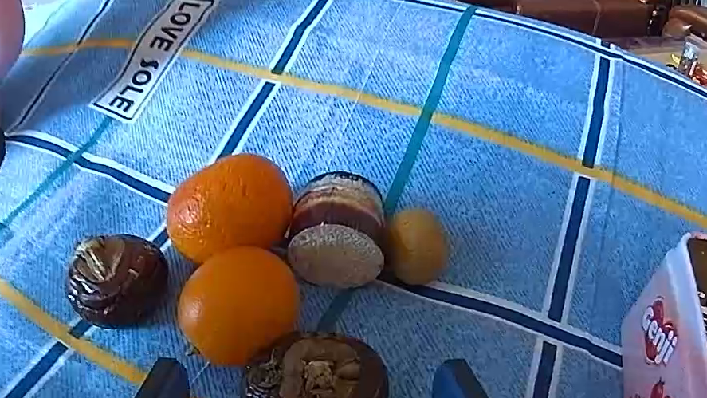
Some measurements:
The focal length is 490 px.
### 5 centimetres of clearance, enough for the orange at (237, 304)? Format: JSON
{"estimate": true}

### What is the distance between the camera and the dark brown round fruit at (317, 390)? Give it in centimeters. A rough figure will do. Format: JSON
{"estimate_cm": 13}

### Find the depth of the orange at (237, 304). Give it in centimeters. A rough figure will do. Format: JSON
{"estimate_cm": 14}

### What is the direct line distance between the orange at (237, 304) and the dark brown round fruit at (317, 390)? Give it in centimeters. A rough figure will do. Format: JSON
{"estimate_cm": 4}

